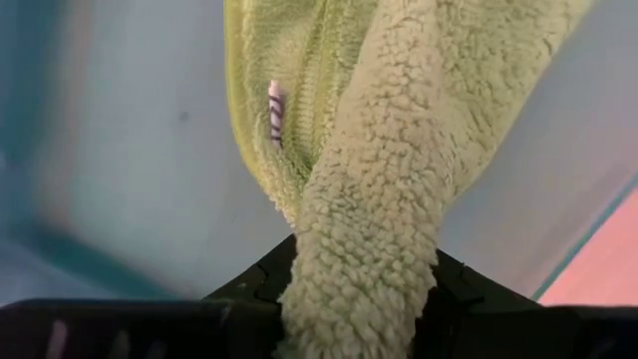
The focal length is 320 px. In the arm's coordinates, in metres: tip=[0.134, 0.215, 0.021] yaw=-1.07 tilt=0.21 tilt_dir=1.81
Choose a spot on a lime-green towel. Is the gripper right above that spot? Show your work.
Lime-green towel: pixel (361, 261)
Where the gripper would land: (360, 204)
Error right in the image ≈ 0.007 m
Error up in the image ≈ 0.017 m (measured parallel to the ground, though from here the point appears below the landing spot)
Image right, in the arm's axes = (cos(yaw), sin(yaw)) = (cos(-1.07), sin(-1.07)) = (0.480, -0.877)
Image up, in the arm's axes = (-sin(yaw), cos(yaw)) = (0.877, 0.480)
Move = error right × image right + error up × image up = 0.007 × (0.480, -0.877) + 0.017 × (0.877, 0.480) = (0.018, 0.002) m
Target = tip + move = (0.134, 0.215) + (0.018, 0.002) = (0.152, 0.217) m
Length of the move = √(0.018² + 0.002²) = 0.018 m
Lined up (within 0.02 m)? 0.018 < 0.02, so yes
